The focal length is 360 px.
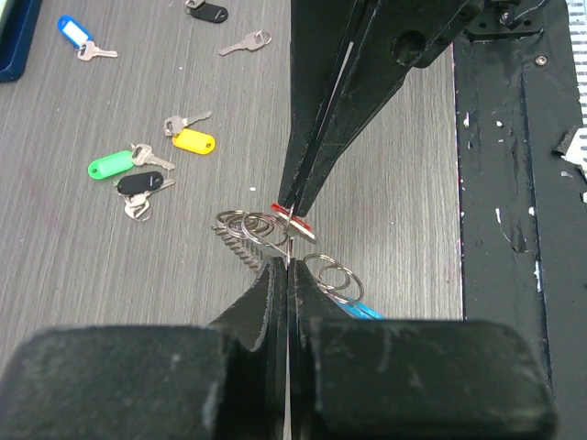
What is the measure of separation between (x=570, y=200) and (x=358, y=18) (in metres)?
0.298

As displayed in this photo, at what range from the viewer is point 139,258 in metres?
0.347

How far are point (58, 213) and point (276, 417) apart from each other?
39.0 centimetres

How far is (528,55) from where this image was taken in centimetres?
33.9

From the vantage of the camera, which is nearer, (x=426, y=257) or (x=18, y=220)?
(x=426, y=257)

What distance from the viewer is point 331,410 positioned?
1.20 inches

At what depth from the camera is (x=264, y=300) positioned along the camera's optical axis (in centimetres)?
9.6

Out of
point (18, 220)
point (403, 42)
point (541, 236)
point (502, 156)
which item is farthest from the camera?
point (18, 220)

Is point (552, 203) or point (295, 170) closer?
point (295, 170)

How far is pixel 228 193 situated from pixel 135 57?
212 mm

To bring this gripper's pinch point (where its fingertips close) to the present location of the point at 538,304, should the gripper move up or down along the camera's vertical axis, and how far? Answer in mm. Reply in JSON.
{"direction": "down", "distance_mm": 48}

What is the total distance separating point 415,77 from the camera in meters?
0.353

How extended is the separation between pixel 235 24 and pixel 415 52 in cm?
36.4

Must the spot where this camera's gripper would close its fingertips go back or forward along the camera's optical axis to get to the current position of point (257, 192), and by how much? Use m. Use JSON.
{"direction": "forward", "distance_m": 0.197}

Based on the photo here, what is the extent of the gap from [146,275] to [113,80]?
0.765 ft

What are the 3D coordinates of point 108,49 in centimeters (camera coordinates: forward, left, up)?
(42.1, 22.0, 20.5)

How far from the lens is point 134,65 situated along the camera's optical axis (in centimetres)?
40.9

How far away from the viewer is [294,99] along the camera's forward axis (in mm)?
117

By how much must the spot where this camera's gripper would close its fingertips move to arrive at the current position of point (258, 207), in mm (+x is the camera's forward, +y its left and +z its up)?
(193, 31, 32)

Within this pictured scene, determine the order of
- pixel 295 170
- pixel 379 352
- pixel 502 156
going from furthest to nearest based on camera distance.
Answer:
pixel 502 156, pixel 295 170, pixel 379 352

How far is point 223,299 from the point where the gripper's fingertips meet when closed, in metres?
0.192

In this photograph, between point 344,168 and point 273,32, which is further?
point 273,32

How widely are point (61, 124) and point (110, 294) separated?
21.0 cm

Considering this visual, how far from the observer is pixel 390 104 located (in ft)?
1.146

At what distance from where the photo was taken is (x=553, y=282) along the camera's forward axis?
0.286 meters

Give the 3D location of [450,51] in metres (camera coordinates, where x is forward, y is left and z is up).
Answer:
(0.355, -0.156, 0.169)

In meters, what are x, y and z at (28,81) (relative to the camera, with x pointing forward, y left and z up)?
(0.427, 0.318, 0.169)
